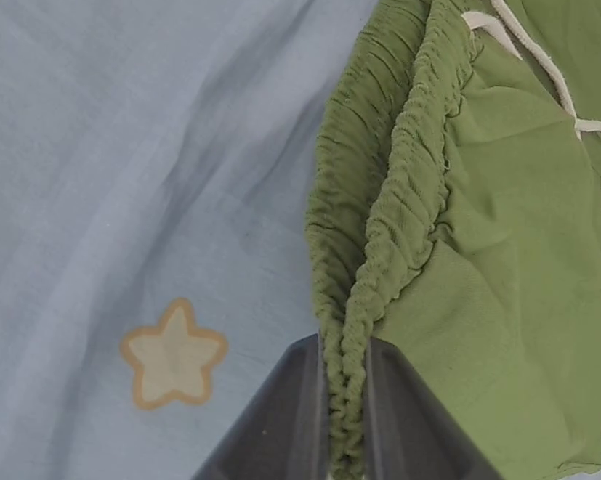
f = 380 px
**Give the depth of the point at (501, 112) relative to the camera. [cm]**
Roughly 13.7 centimeters from the viewpoint.

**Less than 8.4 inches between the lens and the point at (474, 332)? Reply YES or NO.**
YES.

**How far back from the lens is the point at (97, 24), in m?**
Roughly 0.096 meters.

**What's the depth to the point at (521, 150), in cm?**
I'd estimate 14.7 centimeters.

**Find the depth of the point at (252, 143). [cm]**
Approximately 12.7 centimeters.

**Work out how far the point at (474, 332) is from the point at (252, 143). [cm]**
Roughly 9.9 centimeters.

